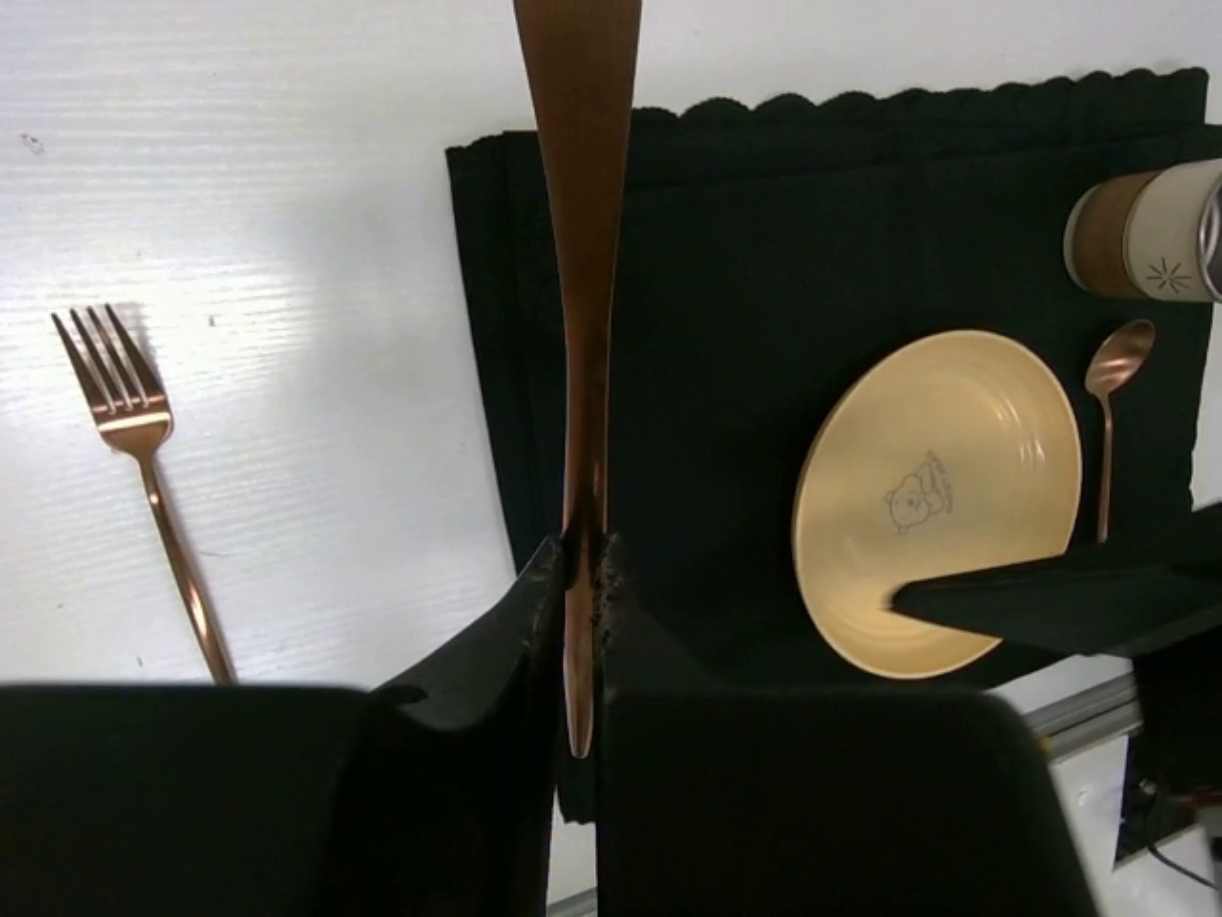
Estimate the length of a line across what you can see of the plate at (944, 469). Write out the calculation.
Actual span ≈ 19.7 cm
Edges: (832, 644), (1036, 356)
Span in the image = sqrt((1036 - 832)^2 + (644 - 356)^2) = 353 px
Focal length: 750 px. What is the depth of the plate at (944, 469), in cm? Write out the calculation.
Distance = focal length * actual span / span in the image = 750 * 19.7 / 353 = 41.9 cm
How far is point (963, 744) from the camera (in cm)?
3.3
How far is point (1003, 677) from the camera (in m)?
0.493
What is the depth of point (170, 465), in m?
0.308
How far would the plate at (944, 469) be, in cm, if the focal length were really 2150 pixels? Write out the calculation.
Distance = focal length * actual span / span in the image = 2150 * 19.7 / 353 = 120.0 cm
